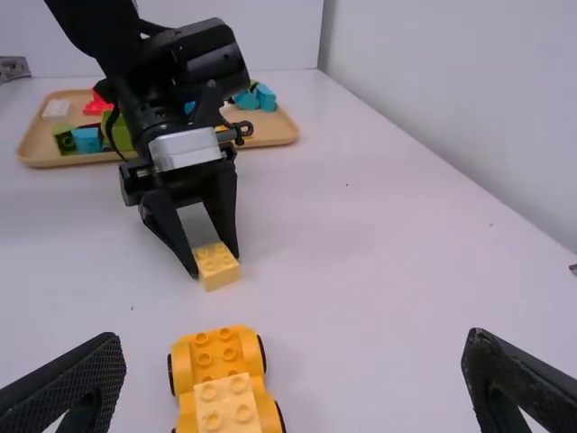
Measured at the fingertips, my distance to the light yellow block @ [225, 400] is 12.1 cm.
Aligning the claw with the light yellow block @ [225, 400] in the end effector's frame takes 3.6 cm left and 9.9 cm down.
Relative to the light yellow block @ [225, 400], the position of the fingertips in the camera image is higher.
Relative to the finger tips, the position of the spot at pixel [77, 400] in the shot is lower.
